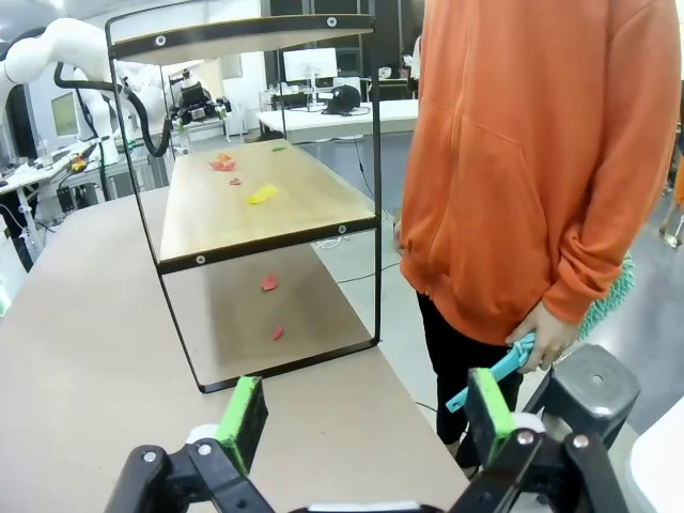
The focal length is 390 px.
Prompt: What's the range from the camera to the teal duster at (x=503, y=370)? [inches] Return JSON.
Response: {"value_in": 21.7}

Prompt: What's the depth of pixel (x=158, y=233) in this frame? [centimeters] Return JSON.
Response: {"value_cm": 74.1}

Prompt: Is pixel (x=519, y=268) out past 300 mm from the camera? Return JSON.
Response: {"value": true}

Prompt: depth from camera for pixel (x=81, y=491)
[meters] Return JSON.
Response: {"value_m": 0.261}

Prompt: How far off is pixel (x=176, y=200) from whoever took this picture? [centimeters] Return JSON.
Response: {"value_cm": 42.3}

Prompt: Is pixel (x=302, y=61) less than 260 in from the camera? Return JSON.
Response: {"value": true}

